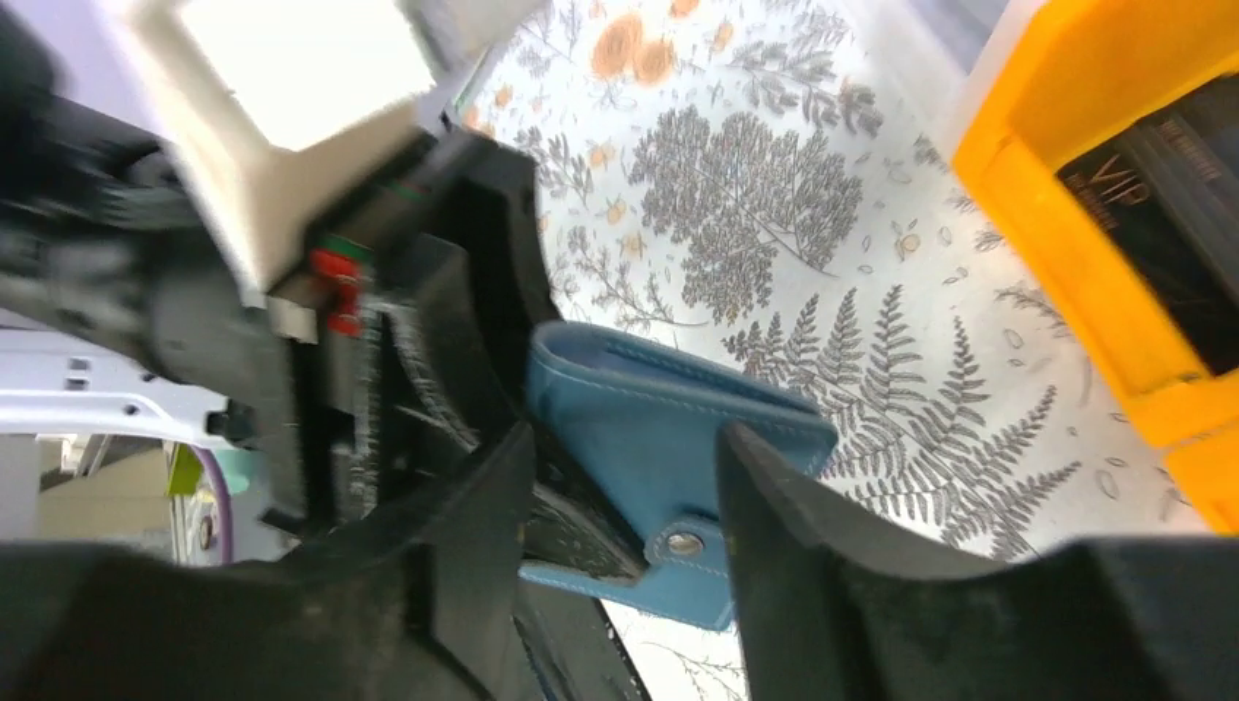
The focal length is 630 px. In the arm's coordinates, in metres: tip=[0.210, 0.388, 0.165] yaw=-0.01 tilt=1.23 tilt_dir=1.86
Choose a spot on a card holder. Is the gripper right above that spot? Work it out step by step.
Card holder: pixel (634, 400)
Spot straight below the gripper: (633, 436)
Gap right in the image ≈ 0.005 m
Gap up in the image ≈ 0.007 m
Image right, in the arm's axes = (cos(yaw), sin(yaw)) = (cos(-0.01), sin(-0.01)) = (1.000, -0.010)
Image up, in the arm's axes = (-sin(yaw), cos(yaw)) = (0.010, 1.000)
Move = gap right × image right + gap up × image up = 0.005 × (1.000, -0.010) + 0.007 × (0.010, 1.000) = (0.005, 0.007) m
Goal = tip + move = (0.210, 0.388) + (0.005, 0.007) = (0.215, 0.395) m
Distance to move = √(0.005² + 0.007²) = 0.009 m
Lined up (within 0.02 m)? 0.009 < 0.02, so yes
